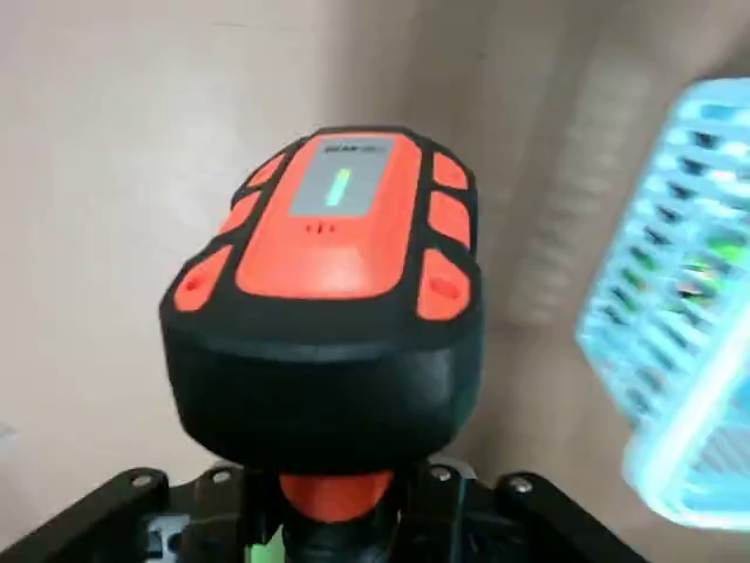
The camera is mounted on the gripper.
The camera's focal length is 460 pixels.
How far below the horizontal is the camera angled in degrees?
around 63°
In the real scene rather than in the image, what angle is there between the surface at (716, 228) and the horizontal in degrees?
around 75°
